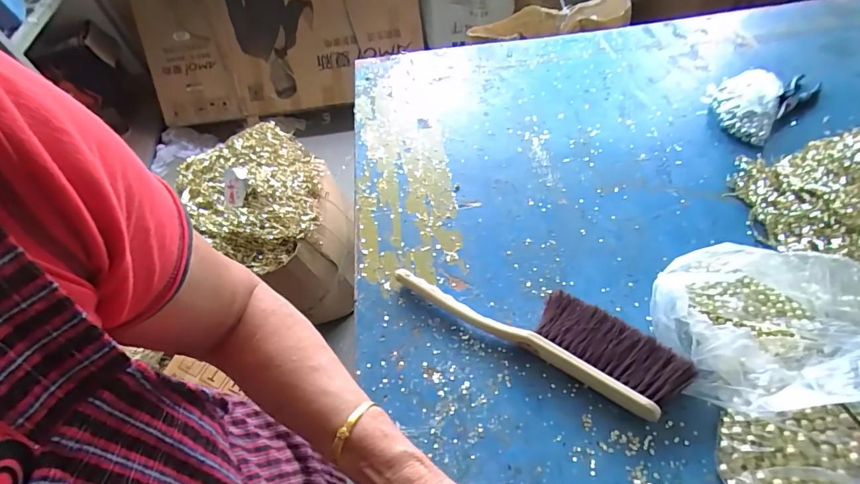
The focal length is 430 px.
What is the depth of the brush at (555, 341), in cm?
58.2
